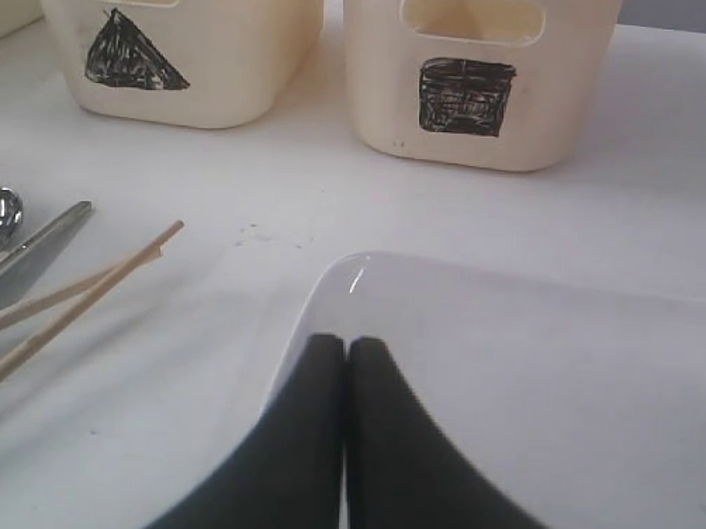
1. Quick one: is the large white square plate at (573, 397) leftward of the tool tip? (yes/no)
No
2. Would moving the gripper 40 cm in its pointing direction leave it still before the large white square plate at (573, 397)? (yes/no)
No
